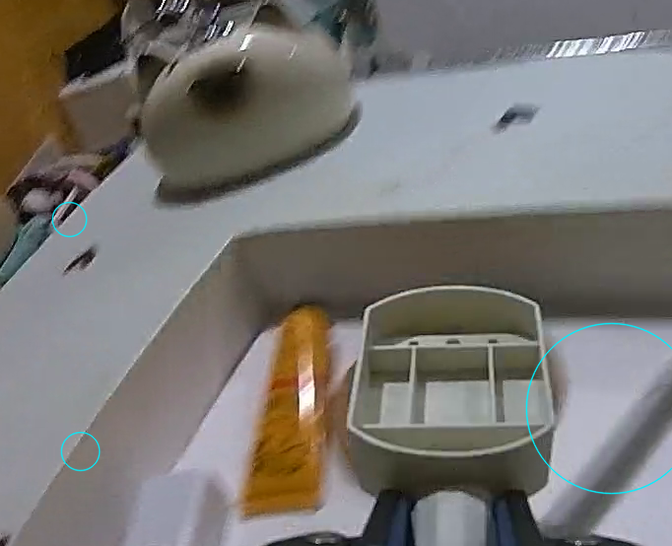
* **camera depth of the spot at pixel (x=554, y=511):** 8.5 inches
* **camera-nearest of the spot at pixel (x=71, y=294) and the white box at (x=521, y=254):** The white box at (x=521, y=254)
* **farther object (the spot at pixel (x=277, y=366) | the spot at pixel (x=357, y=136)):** The spot at pixel (x=357, y=136)
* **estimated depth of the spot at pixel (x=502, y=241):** 12.3 inches
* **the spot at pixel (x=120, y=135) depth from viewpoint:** 50.4 inches
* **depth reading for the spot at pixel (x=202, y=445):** 13.2 inches
